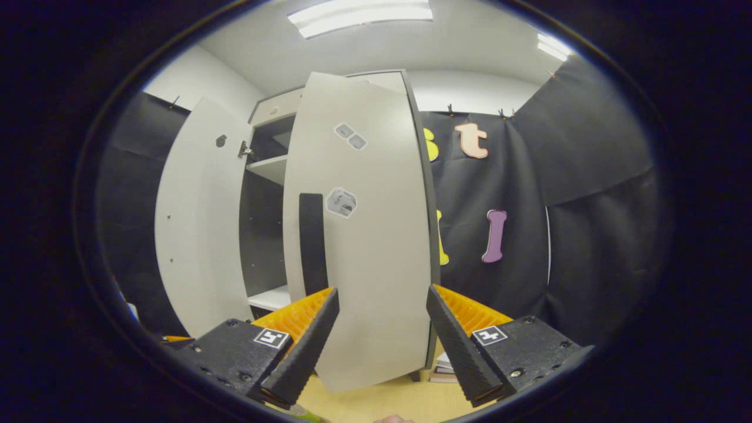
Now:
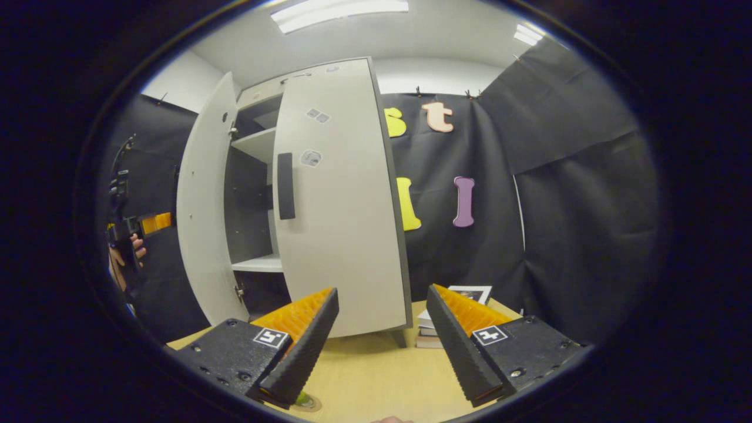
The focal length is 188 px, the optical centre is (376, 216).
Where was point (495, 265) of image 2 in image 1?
[517, 300]
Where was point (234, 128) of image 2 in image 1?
[248, 149]
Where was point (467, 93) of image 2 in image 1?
[501, 112]
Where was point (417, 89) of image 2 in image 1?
[449, 107]
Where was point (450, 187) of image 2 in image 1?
[482, 220]
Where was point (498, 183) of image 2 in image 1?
[530, 215]
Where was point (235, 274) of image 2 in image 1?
[252, 309]
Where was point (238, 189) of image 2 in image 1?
[254, 218]
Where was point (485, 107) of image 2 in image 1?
[519, 130]
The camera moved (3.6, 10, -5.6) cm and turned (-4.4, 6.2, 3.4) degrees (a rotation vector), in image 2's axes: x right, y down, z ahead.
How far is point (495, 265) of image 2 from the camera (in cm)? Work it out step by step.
Same point in image 1: (517, 300)
Lens distortion: too large to triangulate
Estimated depth ≈ 89.0 cm
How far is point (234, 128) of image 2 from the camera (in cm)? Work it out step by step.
Same point in image 1: (248, 149)
Lens distortion: too large to triangulate
Estimated depth ≈ 41.8 cm
